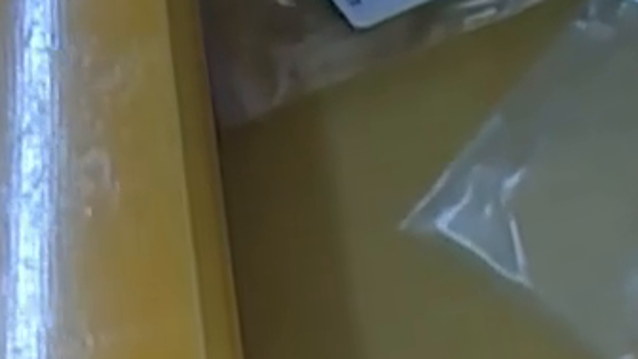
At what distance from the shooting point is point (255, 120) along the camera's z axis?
0.168 m

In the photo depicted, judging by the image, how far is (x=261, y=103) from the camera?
169 mm

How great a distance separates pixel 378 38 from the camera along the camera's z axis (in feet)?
0.572

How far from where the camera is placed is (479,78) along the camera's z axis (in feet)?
0.558

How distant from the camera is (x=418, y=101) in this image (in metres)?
0.170

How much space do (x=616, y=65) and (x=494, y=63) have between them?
0.018 metres

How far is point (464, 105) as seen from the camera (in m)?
0.169

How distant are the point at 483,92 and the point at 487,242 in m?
0.025

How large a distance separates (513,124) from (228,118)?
0.042 metres

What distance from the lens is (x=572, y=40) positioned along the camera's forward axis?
16.9cm

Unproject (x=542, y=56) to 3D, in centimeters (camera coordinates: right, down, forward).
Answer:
(3.4, -1.9, 17.0)

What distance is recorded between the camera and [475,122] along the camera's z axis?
0.167 m

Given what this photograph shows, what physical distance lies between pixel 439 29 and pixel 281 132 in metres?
0.030

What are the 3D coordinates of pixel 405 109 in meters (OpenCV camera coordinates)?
(0.013, -0.010, 0.170)

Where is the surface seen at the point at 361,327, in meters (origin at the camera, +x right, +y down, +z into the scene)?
(0.006, 0.020, 0.155)

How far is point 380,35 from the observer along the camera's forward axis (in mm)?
174
